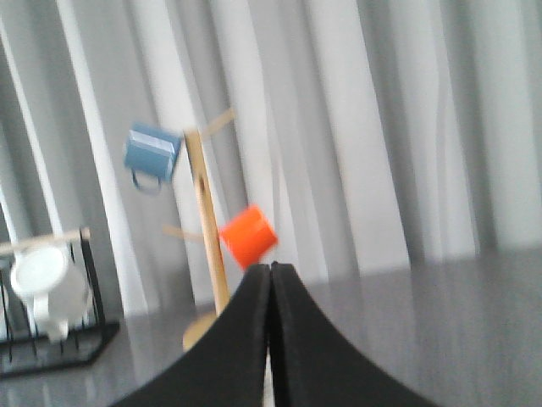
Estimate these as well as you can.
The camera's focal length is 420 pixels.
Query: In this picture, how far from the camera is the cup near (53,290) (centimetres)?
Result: 56.3 centimetres
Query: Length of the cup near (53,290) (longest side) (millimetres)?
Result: 122 millimetres
